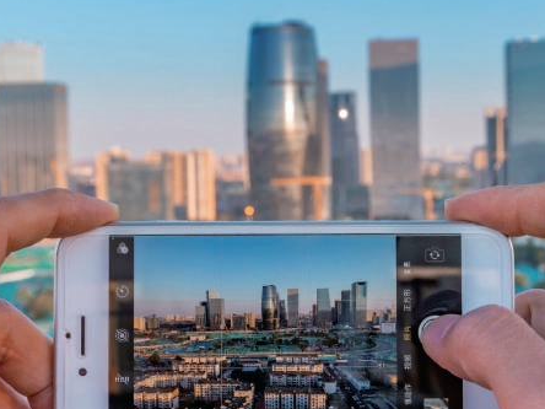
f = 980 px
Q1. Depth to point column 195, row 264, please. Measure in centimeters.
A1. 29.7 cm

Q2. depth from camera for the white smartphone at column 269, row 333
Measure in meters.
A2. 0.293 m

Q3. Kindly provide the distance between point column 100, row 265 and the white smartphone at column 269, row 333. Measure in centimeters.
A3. 5.5 cm

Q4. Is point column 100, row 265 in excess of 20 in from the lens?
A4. no

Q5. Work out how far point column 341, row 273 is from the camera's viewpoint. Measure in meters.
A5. 0.298 m

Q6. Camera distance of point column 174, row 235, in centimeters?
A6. 29.8 cm

